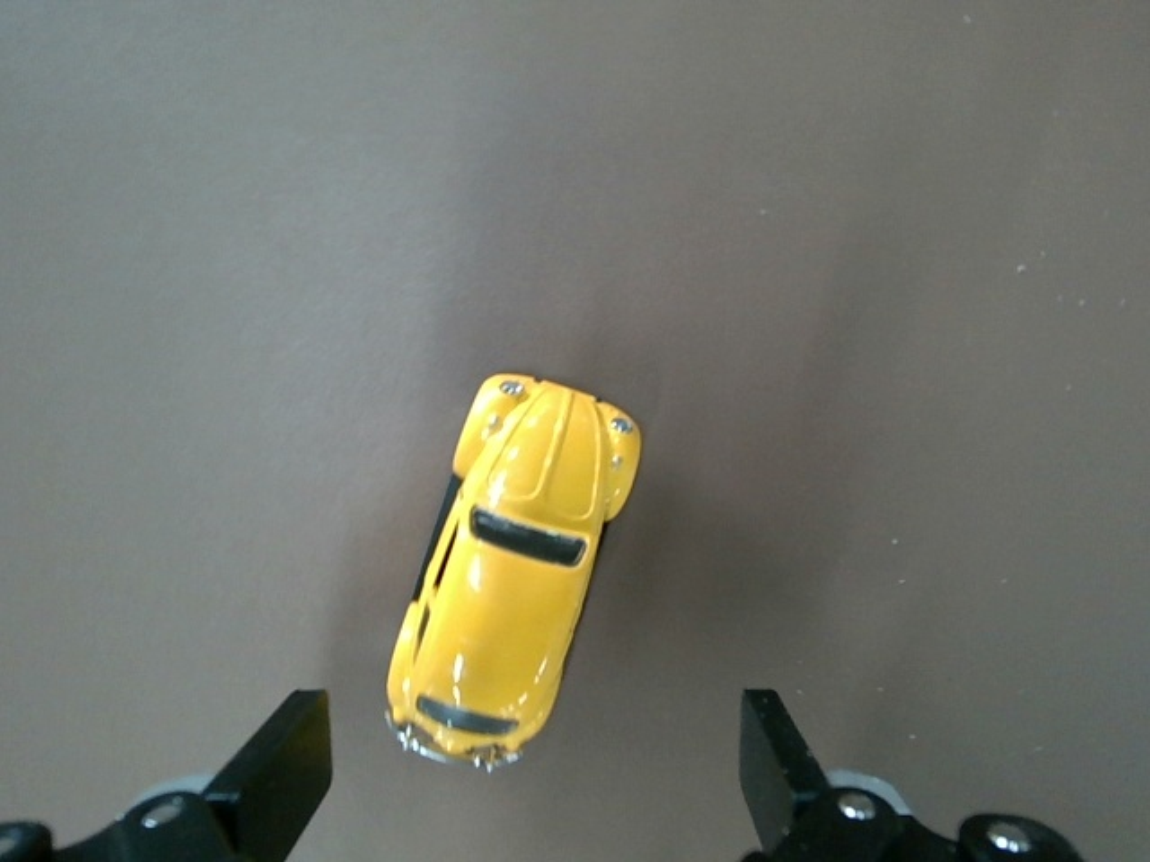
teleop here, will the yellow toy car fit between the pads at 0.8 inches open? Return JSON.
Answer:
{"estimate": false}
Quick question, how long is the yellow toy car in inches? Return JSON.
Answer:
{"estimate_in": 4}
